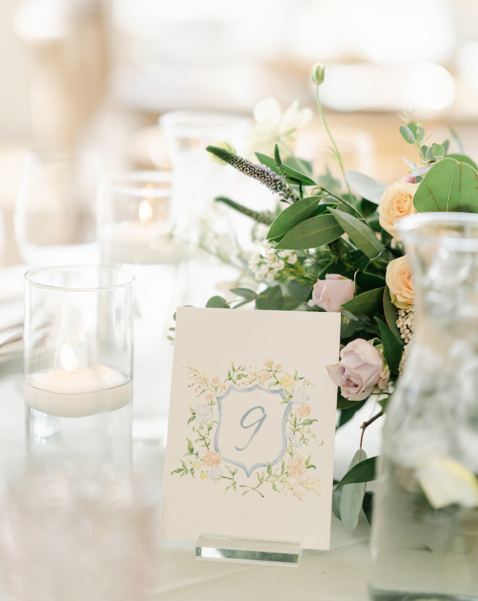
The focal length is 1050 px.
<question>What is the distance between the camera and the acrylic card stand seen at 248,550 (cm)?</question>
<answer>The camera is 77.9 cm from the acrylic card stand seen at 248,550.</answer>
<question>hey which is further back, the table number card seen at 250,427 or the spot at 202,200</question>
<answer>Probably the spot at 202,200.</answer>
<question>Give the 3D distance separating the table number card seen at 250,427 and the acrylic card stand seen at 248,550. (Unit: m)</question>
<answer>It comes to 0.092 m.</answer>
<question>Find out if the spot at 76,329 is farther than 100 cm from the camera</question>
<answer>no</answer>
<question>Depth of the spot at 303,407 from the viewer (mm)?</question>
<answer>I'd estimate 803 mm.</answer>
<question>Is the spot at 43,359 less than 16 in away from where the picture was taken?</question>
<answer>no</answer>
